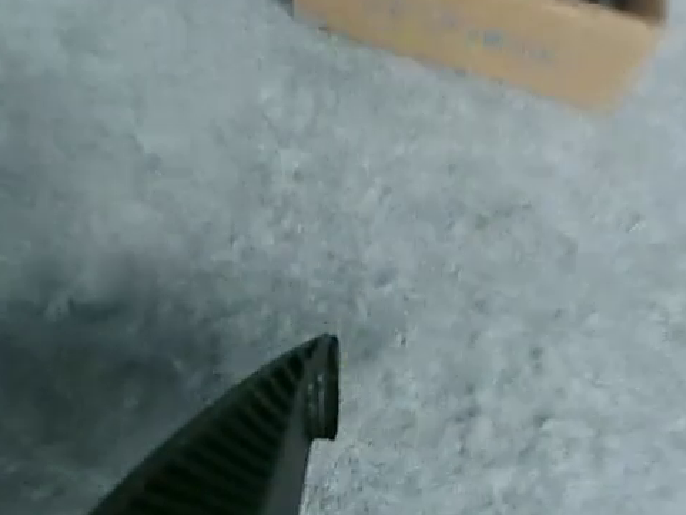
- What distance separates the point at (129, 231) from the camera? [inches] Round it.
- 9 inches
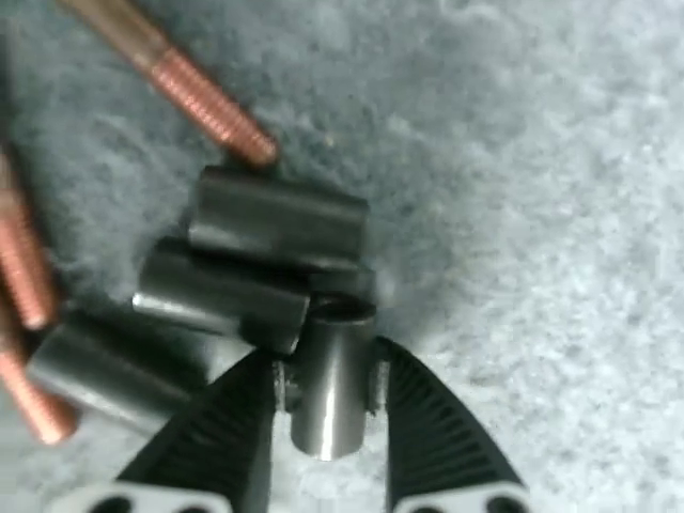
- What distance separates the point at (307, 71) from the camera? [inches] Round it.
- 4 inches
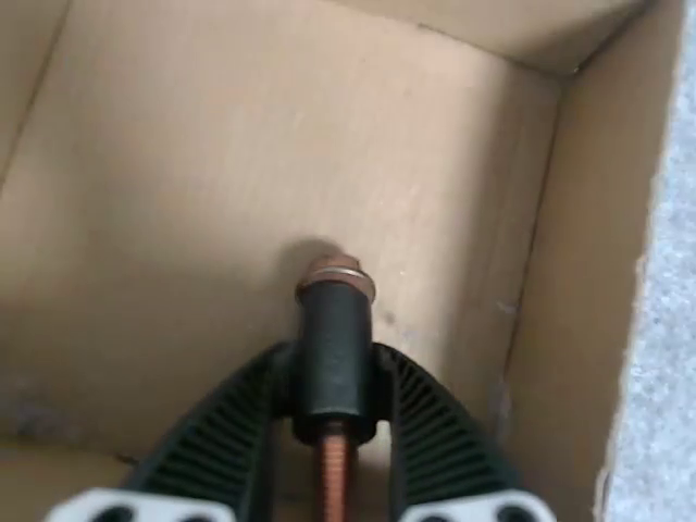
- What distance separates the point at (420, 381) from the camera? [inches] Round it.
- 4 inches
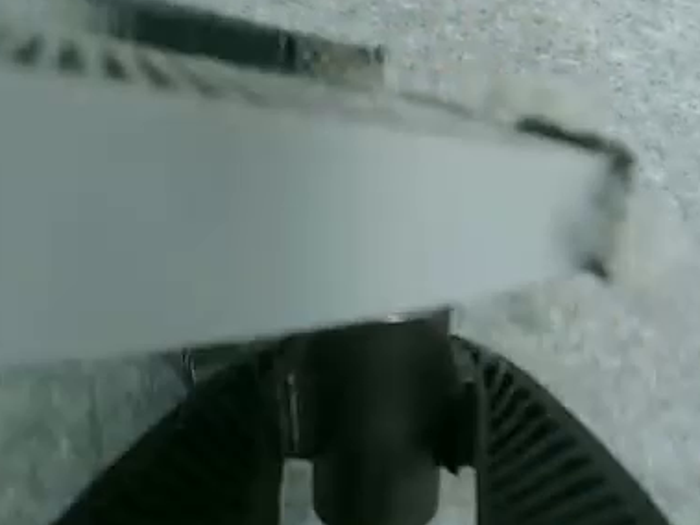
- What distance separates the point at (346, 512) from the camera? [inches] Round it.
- 5 inches
